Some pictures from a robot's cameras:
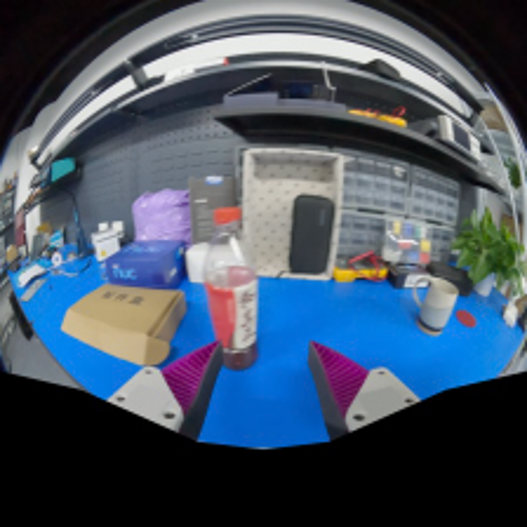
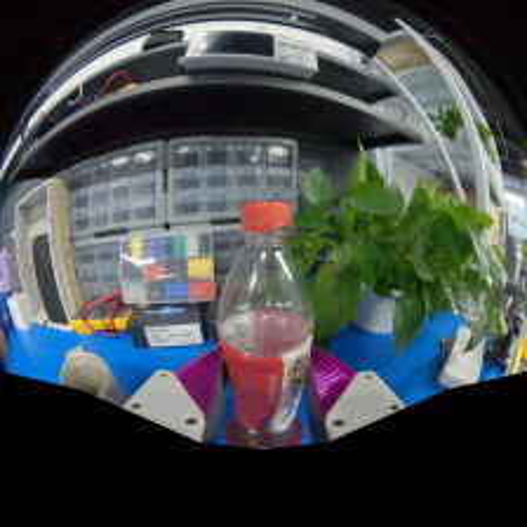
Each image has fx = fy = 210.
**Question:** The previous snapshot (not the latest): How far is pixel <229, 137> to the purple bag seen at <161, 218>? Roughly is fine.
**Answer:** Around 40 cm

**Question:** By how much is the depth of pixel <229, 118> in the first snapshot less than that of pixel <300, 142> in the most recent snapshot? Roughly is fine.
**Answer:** 10 cm

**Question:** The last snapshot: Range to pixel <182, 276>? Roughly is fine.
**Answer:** Around 36 cm

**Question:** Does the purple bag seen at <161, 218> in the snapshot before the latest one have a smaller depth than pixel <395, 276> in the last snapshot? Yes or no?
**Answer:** No

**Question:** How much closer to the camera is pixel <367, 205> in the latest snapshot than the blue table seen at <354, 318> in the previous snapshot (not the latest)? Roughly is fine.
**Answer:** 18 cm

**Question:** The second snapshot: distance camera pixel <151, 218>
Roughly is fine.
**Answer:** Around 37 cm

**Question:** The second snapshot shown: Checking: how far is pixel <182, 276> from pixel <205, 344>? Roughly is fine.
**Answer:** Around 13 cm

